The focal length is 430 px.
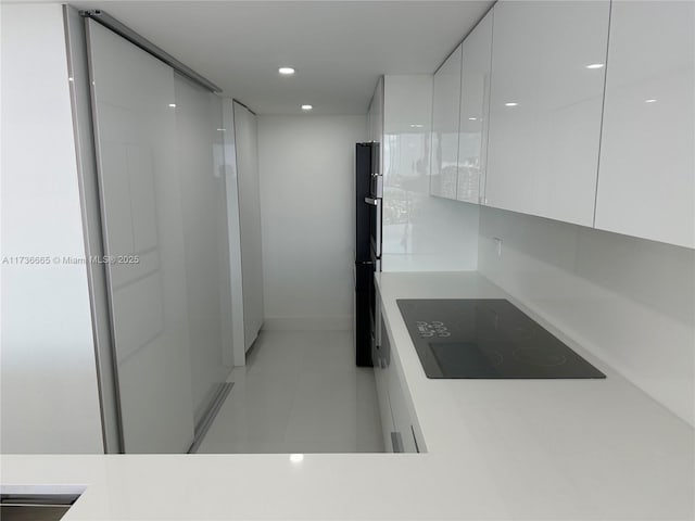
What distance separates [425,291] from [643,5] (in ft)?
5.99

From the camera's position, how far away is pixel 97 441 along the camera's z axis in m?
1.80

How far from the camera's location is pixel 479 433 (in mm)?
1067

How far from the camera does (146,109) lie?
2.12m

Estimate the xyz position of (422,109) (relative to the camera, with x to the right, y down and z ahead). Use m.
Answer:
(0.49, -0.98, 2.79)

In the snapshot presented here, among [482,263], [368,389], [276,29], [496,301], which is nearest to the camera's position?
[276,29]

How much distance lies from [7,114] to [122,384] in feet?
3.83

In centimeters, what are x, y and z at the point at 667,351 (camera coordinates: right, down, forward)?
(86, 24, 116)

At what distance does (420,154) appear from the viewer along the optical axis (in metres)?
2.81

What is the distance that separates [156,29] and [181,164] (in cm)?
90

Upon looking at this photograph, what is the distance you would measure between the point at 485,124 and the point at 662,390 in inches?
42.9

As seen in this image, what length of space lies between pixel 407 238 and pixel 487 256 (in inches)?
21.0

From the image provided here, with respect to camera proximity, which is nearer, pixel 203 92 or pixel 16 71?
pixel 16 71

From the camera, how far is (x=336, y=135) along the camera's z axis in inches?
184

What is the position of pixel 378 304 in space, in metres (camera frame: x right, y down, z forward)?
(0.21, 0.30, 2.94)

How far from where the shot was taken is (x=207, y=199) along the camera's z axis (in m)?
3.19

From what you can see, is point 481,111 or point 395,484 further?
point 481,111

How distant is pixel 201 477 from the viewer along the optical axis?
879 mm

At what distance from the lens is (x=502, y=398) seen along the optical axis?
4.09 ft

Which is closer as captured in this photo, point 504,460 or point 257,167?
point 504,460

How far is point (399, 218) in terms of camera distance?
2.92 metres

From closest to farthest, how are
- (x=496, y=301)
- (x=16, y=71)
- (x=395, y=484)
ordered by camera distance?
(x=395, y=484) < (x=16, y=71) < (x=496, y=301)

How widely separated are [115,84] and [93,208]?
0.56m
